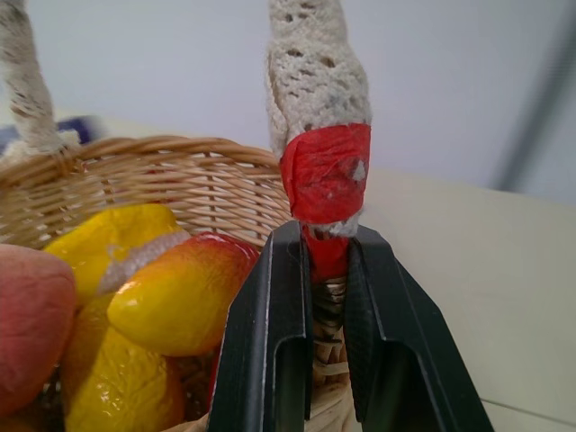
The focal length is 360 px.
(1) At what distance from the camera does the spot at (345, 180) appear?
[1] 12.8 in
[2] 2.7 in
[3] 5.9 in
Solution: 2
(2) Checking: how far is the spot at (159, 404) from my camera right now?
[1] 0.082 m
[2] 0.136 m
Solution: 2
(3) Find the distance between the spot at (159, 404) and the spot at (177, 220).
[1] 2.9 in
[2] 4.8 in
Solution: 2
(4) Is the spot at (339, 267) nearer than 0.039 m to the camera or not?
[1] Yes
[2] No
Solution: 2
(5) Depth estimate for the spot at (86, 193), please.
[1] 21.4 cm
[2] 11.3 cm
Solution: 1
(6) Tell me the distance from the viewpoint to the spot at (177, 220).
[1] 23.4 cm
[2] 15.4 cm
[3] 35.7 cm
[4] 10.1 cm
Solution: 1
